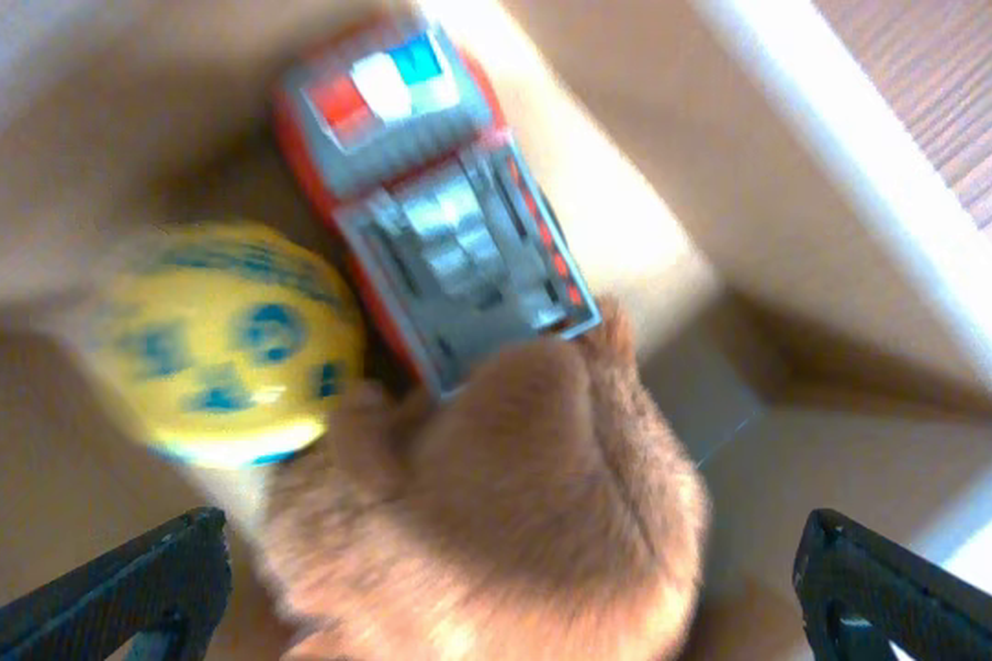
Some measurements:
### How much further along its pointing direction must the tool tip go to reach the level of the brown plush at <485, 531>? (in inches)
Around 0.9 inches to go.

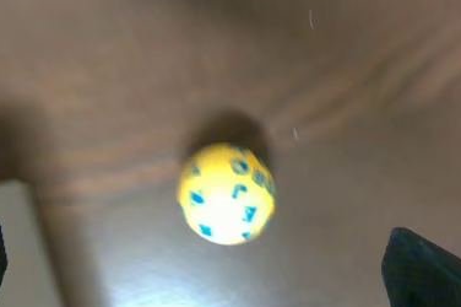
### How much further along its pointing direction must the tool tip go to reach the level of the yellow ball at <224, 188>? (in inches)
Around 5.3 inches to go.

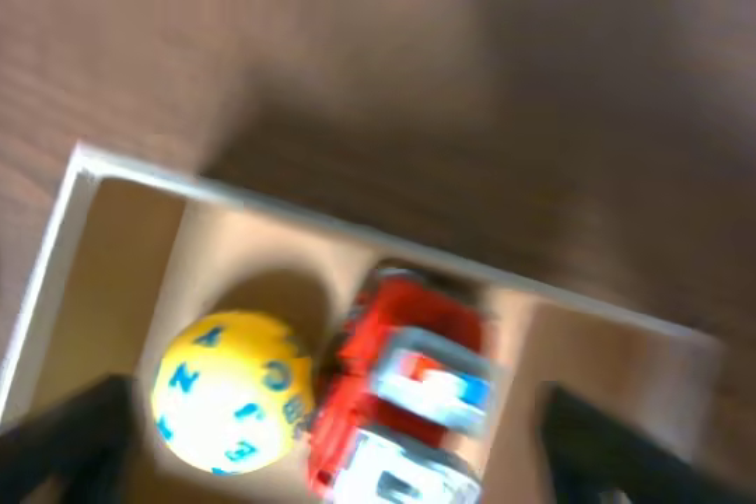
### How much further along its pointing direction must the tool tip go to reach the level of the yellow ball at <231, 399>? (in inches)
Around 2.5 inches to go.

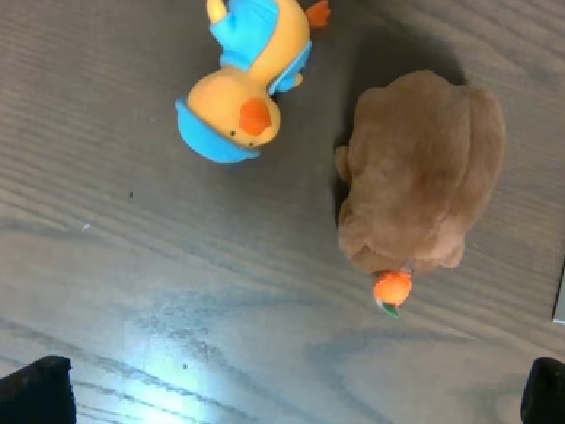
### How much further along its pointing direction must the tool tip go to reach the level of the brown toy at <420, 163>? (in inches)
Around 5.6 inches to go.

